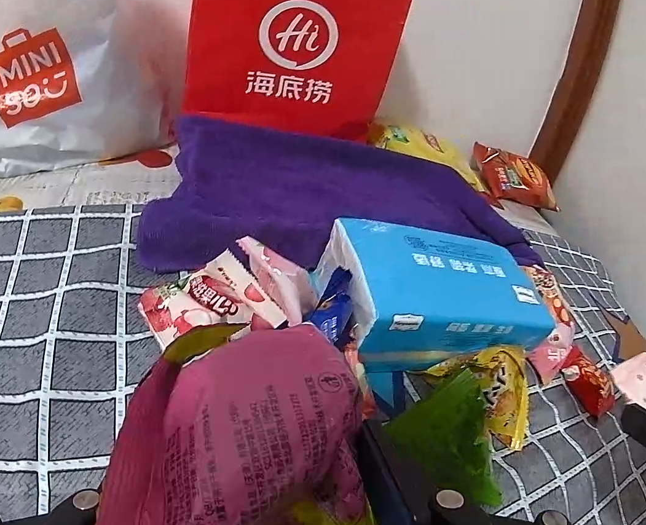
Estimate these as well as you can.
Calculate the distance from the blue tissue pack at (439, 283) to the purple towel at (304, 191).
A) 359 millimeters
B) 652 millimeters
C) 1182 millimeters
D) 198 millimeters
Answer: D)
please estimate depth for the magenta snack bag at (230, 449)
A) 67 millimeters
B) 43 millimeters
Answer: A)
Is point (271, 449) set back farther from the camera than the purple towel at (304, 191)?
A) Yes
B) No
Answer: B)
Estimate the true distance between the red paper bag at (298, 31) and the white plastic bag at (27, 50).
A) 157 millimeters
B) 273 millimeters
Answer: B)
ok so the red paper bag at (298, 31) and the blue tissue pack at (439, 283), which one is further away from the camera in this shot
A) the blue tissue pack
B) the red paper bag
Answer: B)
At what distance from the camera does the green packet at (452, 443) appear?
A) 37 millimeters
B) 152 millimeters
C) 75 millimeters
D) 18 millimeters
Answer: B)
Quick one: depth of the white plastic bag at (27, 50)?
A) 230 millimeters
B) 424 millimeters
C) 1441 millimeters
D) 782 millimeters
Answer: A)
